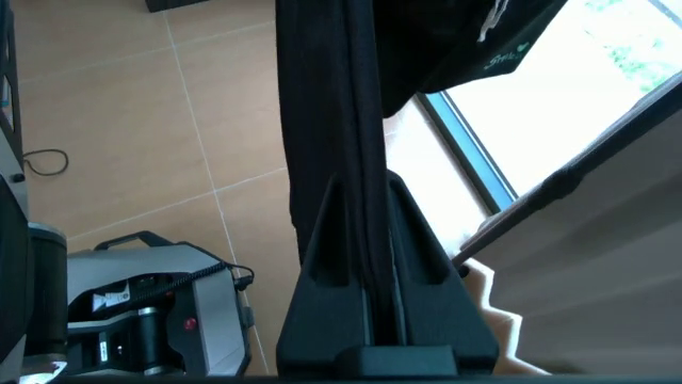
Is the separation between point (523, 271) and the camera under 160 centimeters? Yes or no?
Yes.
